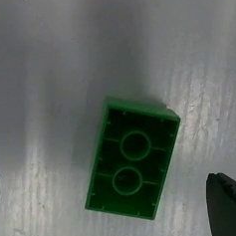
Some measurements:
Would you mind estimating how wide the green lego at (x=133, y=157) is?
31 mm
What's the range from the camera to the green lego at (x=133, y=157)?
165 mm
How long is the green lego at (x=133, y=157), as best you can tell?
50 mm
